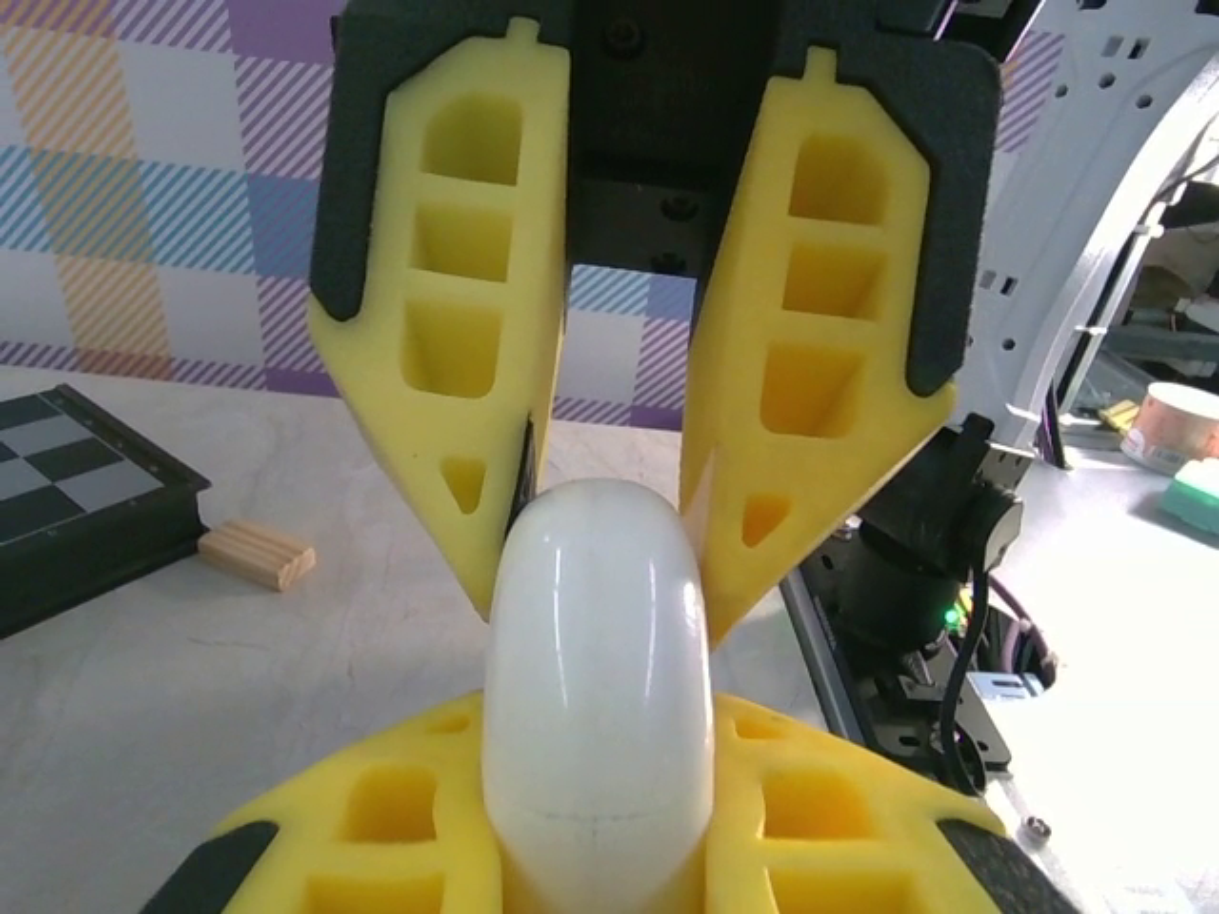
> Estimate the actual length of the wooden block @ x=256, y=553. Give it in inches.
2.5 inches
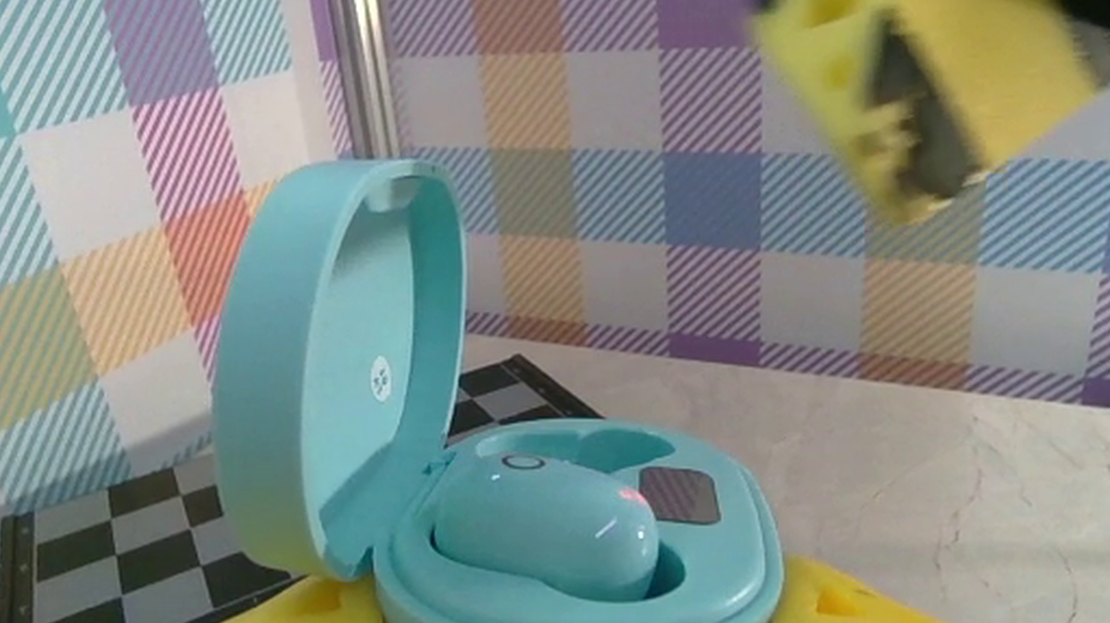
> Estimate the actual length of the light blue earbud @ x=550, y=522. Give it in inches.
0.8 inches
